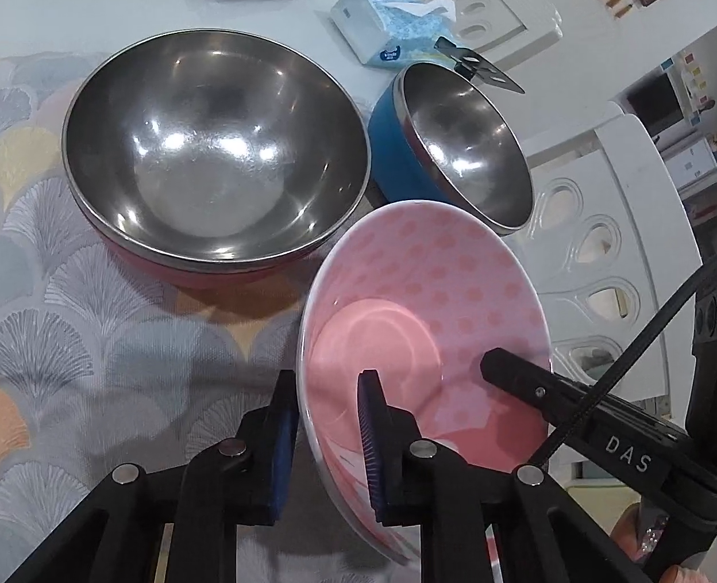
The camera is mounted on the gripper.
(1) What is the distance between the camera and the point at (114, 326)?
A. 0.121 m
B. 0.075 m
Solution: A
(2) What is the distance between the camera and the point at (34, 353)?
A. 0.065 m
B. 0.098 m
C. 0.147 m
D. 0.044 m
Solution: B
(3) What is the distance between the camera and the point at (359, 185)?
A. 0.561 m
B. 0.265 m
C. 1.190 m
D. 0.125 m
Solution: D
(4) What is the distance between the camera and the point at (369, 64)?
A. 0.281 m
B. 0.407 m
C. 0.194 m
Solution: A
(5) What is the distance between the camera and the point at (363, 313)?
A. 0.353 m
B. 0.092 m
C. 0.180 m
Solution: C
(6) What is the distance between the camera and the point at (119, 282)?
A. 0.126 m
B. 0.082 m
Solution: A
